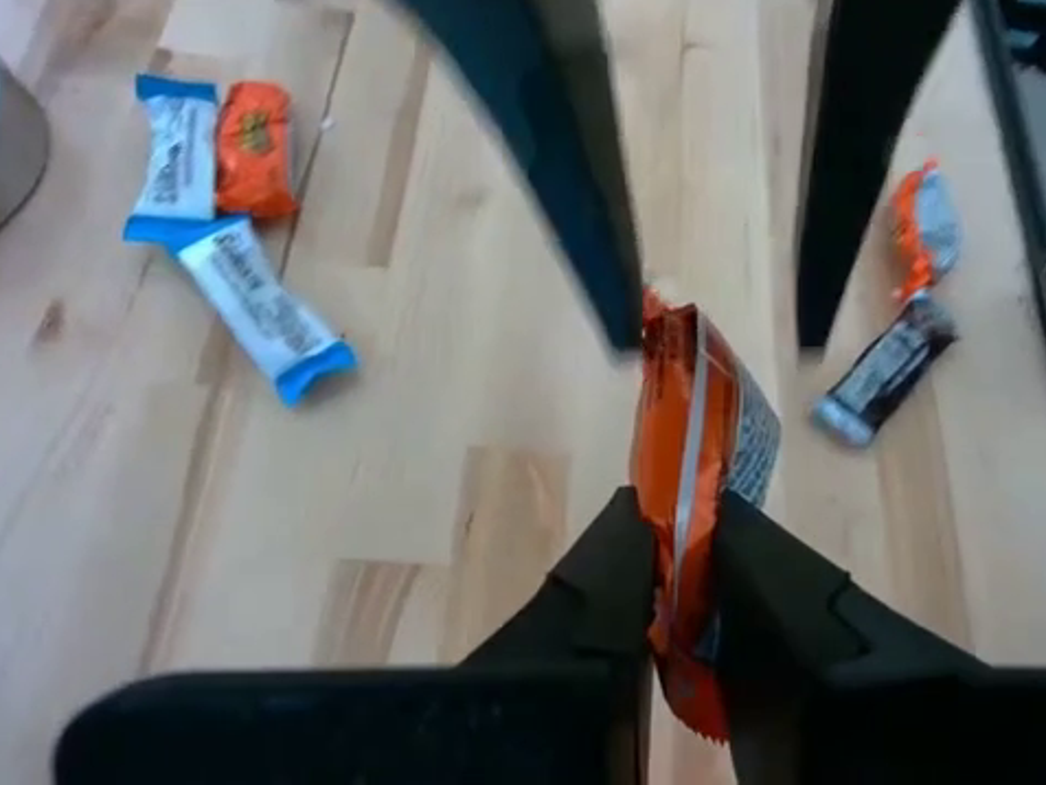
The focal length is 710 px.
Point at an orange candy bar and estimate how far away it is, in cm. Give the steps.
Pixel: (253, 119)
Edges: (218, 150), (292, 150)
Span in pixels = 292 - 218 = 74 px
Physical span: about 3.1 cm
Distance = focal length * physical span / span in pixels = 710 * 3.1 / 74 = 29.7 cm
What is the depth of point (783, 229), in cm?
35.4
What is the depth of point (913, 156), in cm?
38.6
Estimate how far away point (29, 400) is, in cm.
27.1
